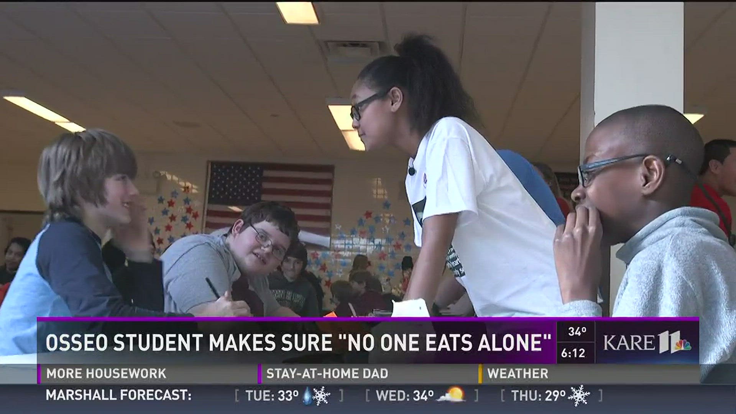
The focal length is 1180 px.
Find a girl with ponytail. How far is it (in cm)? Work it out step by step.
Pixel: (456, 187)
Opposite edges: (388, 56), (523, 315)
Span in the image = sqrt((523 - 388)^2 + (315 - 56)^2) = 292 px
Physical span: about 62.6 cm
Depth = focal length * physical span / span in the image = 1180 * 62.6 / 292 = 253.0 cm
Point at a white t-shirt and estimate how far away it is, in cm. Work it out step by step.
Pixel: (486, 222)
Opposite edges: (431, 129), (540, 314)
Span in the image = sqrt((540 - 431)^2 + (314 - 129)^2) = 215 px
Physical span: about 45.8 cm
Depth = focal length * physical span / span in the image = 1180 * 45.8 / 215 = 251.4 cm
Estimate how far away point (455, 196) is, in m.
2.461
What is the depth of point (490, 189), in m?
2.558
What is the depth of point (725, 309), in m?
1.904
